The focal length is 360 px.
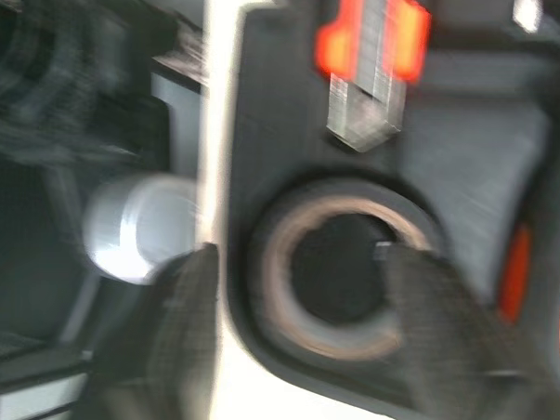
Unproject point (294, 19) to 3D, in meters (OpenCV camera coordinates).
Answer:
(0.004, -0.059, 0.114)

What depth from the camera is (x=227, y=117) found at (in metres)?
0.12

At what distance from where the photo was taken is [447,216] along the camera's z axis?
0.338 ft

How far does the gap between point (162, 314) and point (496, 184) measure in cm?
9.2

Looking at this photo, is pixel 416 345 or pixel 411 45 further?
pixel 411 45

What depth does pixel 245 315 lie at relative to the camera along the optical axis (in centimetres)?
11.3

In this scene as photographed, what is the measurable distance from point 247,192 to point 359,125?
0.132ft

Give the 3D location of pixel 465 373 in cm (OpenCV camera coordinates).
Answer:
(3.3, 2.9, 6.4)

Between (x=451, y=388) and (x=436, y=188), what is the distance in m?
0.06

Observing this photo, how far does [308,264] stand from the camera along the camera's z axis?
0.12 m

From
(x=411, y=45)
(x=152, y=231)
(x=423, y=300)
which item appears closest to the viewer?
(x=423, y=300)

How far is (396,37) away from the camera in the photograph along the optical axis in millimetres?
106

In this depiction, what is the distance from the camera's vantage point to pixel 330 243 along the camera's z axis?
114mm

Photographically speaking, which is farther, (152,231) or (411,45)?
(152,231)

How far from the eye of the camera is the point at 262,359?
0.359 feet

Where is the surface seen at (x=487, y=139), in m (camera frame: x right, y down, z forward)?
(0.058, -0.020, 0.102)

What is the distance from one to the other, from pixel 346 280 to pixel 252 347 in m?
0.04

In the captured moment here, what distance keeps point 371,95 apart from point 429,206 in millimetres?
37

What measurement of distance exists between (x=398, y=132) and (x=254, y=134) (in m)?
0.04

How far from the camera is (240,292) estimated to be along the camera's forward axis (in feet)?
0.37

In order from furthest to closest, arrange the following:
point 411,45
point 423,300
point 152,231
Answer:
1. point 152,231
2. point 411,45
3. point 423,300

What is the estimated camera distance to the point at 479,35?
4.25 inches

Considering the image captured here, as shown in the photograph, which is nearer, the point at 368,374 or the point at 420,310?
the point at 420,310
